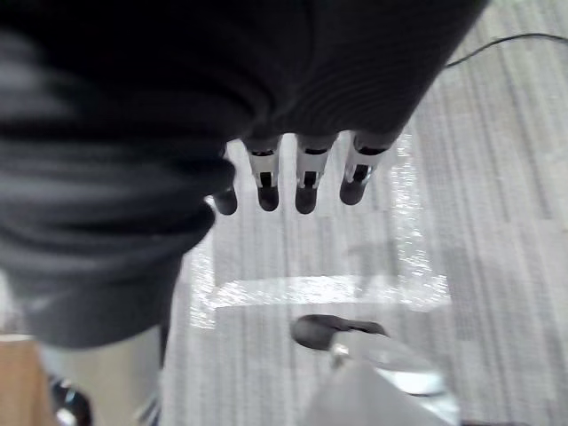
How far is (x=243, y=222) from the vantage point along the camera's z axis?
68.1 centimetres

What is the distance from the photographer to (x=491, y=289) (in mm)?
552

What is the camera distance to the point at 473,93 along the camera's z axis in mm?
604

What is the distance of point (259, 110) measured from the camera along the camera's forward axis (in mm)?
76

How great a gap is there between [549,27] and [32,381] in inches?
56.55

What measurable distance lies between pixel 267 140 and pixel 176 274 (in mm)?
72

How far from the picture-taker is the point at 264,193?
19.3 cm

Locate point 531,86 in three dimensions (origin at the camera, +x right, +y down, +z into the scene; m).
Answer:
(0.547, -0.293, 0.581)

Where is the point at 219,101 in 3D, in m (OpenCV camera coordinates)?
(-0.011, -0.027, 0.061)

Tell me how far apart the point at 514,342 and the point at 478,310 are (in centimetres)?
8.2

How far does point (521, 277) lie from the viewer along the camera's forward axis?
21.43 inches

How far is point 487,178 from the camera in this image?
0.577m

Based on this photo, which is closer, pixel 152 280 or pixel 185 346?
pixel 152 280

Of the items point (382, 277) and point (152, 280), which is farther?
point (382, 277)

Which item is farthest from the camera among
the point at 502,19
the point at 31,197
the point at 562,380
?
the point at 502,19

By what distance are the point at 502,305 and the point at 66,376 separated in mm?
704

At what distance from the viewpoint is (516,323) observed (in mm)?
537

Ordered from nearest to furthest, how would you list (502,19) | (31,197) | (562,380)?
(31,197) → (562,380) → (502,19)

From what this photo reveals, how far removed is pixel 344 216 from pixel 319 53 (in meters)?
0.583

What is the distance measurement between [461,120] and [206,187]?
0.716 meters

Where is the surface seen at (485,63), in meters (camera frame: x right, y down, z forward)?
(0.467, -0.353, 0.606)

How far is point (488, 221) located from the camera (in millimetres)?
568

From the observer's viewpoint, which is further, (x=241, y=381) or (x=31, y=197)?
(x=241, y=381)
